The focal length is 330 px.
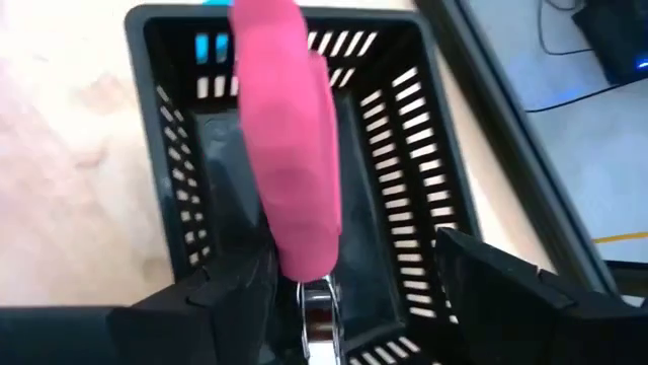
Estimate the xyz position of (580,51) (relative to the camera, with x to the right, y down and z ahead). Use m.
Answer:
(1.232, -0.648, 1.580)

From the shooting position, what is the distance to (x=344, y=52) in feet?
0.471

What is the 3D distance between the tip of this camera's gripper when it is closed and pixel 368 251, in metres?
0.065

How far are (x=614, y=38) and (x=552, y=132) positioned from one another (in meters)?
0.755

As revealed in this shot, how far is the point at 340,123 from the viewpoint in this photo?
176 mm

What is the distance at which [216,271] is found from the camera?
74mm

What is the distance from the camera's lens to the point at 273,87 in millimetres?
70

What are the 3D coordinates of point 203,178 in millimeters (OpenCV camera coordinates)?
(-55, -3, 146)

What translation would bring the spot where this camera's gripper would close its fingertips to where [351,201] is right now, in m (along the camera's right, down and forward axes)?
(0.003, -0.010, 0.063)

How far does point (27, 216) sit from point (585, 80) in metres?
2.040

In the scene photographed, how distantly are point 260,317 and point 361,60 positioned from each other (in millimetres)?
120

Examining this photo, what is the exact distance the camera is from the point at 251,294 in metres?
0.078

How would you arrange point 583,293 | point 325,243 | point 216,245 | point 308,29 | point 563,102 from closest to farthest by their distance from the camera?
point 583,293 < point 325,243 < point 308,29 < point 216,245 < point 563,102

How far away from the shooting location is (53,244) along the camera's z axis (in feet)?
0.413

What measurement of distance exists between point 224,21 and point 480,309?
11.4 centimetres

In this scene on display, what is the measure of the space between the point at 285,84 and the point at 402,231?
0.115m

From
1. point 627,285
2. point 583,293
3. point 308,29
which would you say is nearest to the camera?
point 583,293

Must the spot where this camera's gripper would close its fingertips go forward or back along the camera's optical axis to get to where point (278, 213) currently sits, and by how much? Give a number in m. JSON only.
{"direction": "back", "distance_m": 0.025}

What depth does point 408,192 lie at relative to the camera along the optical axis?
156mm

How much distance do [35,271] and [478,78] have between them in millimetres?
241

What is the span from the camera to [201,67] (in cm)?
12.5

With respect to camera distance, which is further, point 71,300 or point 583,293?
point 71,300

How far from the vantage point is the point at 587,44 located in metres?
1.624

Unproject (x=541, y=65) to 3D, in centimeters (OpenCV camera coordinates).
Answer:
(95.2, -52.9, 144.6)

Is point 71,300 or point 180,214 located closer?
point 180,214

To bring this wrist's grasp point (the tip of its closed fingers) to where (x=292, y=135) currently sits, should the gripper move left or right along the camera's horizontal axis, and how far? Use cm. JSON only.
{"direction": "left", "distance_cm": 1.8}

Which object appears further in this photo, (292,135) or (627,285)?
(627,285)
